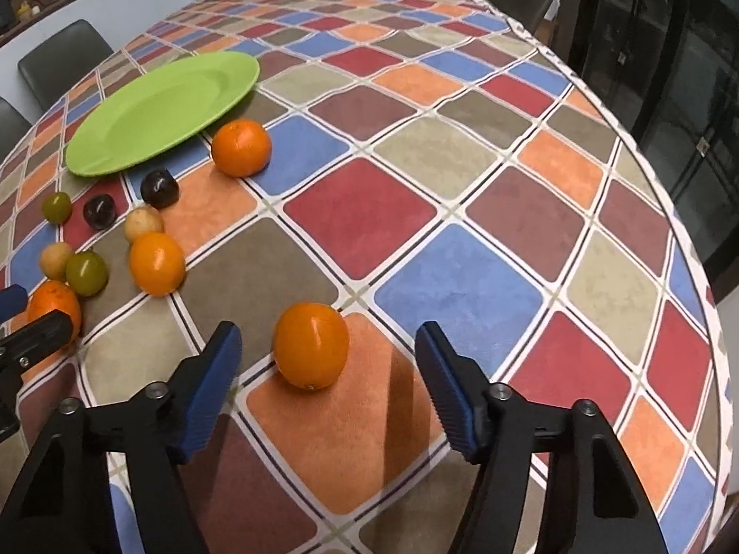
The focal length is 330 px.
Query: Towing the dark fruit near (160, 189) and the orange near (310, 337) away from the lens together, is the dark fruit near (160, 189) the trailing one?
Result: No
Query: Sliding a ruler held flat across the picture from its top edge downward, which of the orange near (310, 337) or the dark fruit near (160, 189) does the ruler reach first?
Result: The dark fruit
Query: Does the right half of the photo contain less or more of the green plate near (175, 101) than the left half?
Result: Less
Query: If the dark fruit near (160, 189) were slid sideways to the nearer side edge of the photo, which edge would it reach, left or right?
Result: Left
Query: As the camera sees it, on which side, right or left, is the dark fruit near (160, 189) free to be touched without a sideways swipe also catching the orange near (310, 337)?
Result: Left
